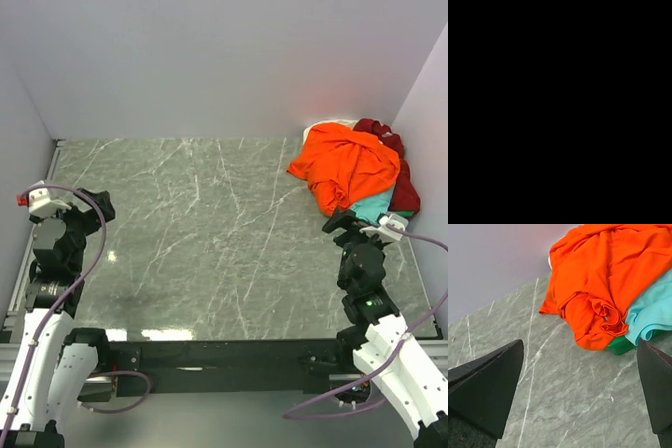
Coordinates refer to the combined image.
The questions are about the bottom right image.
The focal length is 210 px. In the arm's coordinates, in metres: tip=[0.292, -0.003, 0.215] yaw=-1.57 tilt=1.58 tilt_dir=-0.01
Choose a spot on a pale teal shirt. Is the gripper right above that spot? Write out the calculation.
Pale teal shirt: pixel (662, 304)
Going straight down, the gripper lands at: (635, 421)
Error right in the picture: about 0.075 m
Error up in the picture: about 0.135 m
Picture right, in the arm's axes = (cos(yaw), sin(yaw)) = (cos(-1.57), sin(-1.57)) = (0.001, -1.000)
Picture up, in the arm's axes = (-sin(yaw), cos(yaw)) = (1.000, 0.001)
Move = error right * picture right + error up * picture up = 0.075 * (0.001, -1.000) + 0.135 * (1.000, 0.001) = (0.135, -0.075) m
New position = tip + move = (0.292, -0.003) + (0.135, -0.075) = (0.427, -0.078) m
Length of the move = sqrt(0.135^2 + (-0.075)^2) = 0.154 m
Lined up (within 0.02 m)? 0.154 >= 0.02, so no
